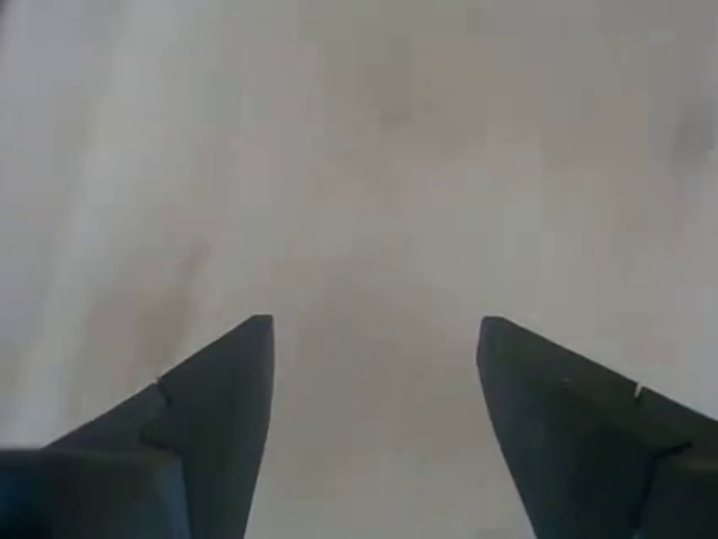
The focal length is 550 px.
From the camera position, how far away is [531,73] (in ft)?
0.531

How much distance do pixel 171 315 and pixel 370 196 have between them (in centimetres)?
6.7

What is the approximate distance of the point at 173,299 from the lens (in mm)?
157

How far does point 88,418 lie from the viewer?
6.02 inches

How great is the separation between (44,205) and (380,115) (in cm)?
10.6

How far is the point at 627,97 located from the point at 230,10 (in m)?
0.121

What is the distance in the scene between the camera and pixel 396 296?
155 mm

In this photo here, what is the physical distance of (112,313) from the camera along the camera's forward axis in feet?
0.514

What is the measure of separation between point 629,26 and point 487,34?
40 mm

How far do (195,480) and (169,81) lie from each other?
0.456 feet

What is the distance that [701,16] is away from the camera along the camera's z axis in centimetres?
16.2

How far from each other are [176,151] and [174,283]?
0.040 metres

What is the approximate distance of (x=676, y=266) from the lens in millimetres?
153

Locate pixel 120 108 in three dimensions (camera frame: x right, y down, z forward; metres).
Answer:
(-0.074, -0.050, 0.165)

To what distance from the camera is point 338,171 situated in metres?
0.160

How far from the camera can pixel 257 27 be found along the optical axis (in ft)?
0.548

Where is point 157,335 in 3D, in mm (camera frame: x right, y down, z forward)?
(-58, 19, 155)

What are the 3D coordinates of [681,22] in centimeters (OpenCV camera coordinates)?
(9.3, -7.1, 16.2)
